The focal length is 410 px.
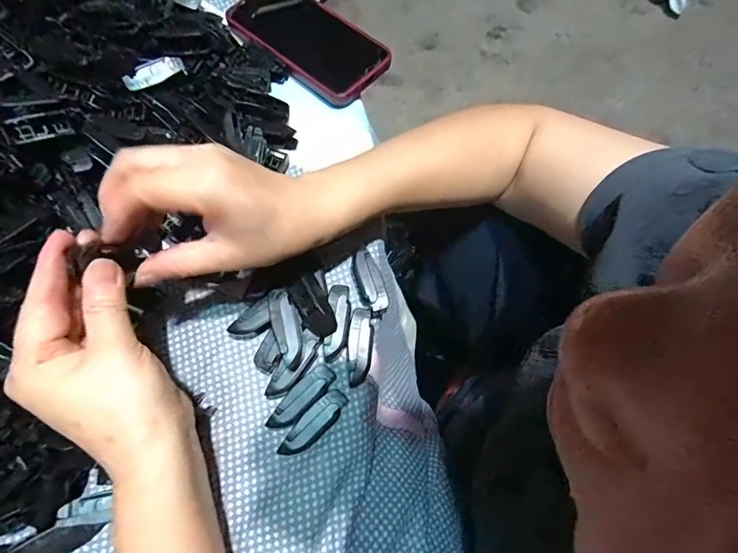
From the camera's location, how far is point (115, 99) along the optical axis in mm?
320

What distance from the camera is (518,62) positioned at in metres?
1.440

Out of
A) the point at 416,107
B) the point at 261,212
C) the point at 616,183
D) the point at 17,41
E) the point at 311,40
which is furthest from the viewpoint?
the point at 416,107

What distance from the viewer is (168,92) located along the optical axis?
34.4 centimetres

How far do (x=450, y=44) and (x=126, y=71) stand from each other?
4.458 feet

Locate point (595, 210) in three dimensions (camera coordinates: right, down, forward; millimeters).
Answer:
(149, -44, 274)

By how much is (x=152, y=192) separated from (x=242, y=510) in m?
0.208

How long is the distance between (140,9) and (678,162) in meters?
0.445

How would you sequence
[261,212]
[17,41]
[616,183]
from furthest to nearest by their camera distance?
[17,41] > [616,183] > [261,212]

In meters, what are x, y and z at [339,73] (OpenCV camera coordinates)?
(-0.032, -0.223, 0.457)

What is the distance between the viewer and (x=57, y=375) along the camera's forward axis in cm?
19.1

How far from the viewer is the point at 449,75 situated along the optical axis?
4.640 ft

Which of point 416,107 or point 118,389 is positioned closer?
point 118,389

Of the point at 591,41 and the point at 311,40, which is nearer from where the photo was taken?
the point at 311,40

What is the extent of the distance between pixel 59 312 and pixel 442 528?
330mm

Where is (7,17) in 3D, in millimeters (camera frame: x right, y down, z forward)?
(-295, -212, 340)

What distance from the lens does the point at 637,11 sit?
145.3 centimetres

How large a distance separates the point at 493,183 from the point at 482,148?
28 mm

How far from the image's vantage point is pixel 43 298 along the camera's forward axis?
19.9 cm

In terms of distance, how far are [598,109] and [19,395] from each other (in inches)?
66.28

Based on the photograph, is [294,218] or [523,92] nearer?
[294,218]

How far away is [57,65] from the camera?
0.322 meters

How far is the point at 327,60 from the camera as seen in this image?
0.447 metres
